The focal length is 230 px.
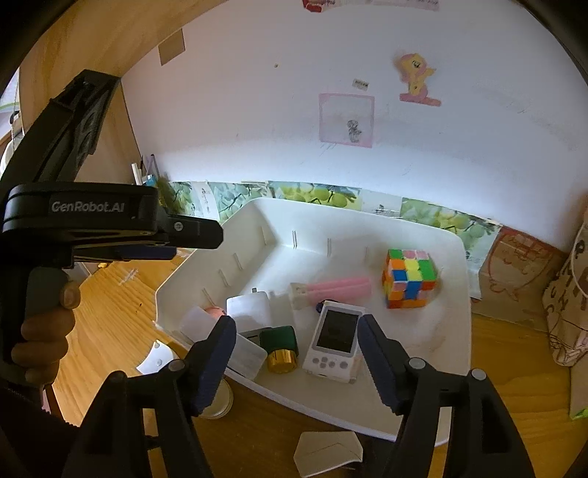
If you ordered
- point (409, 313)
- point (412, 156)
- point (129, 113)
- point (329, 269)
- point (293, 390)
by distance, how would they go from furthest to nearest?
point (129, 113) → point (329, 269) → point (409, 313) → point (412, 156) → point (293, 390)

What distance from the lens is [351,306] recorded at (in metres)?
0.254

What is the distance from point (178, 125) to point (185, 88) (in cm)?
8.9

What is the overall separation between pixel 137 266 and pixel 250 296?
1.052 ft

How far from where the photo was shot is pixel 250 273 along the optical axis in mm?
346

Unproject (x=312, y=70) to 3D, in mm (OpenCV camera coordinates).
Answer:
(18, -239, 211)

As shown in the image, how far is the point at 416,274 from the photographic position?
23.6 cm

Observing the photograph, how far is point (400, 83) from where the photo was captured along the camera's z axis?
0.180 meters

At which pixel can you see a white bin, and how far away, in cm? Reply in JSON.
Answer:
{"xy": [456, 331], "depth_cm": 17.0}

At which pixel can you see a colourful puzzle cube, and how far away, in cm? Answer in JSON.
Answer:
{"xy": [410, 279], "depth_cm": 23.2}

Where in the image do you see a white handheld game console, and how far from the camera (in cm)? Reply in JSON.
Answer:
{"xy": [334, 340], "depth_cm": 22.5}

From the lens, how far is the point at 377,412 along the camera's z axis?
7.11 inches

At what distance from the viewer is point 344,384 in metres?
0.210

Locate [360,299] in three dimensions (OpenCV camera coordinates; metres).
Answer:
(0.082, 0.052, 0.287)

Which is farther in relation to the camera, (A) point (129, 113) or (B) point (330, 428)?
(A) point (129, 113)

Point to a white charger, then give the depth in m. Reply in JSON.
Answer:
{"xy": [250, 309], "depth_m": 0.259}

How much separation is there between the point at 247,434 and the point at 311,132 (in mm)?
373

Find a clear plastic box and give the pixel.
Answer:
[246, 353]

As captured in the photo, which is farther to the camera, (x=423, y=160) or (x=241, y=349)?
(x=423, y=160)

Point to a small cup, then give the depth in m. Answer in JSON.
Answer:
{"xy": [221, 401], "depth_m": 0.192}

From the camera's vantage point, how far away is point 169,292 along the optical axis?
0.767 feet

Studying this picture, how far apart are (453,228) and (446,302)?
10.8 centimetres

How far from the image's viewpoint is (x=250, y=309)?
25.9 cm
